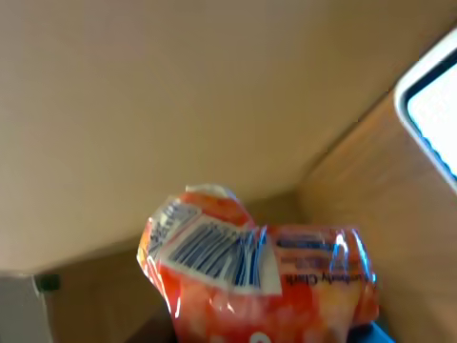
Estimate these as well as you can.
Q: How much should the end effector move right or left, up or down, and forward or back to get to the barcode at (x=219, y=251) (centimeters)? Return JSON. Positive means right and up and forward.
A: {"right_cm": -1.0, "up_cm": 2.6, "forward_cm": -1.7}
